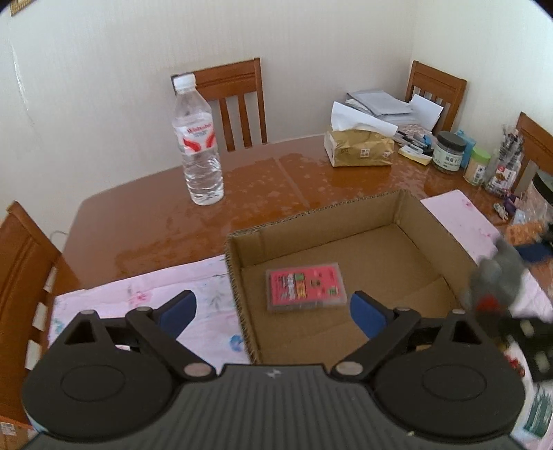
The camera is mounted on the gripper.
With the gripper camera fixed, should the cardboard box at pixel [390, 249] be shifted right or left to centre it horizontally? left
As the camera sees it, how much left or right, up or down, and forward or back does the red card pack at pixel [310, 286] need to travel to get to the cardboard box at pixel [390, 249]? right: 118 millimeters; up: 38 millimeters; forward: 44 millimeters
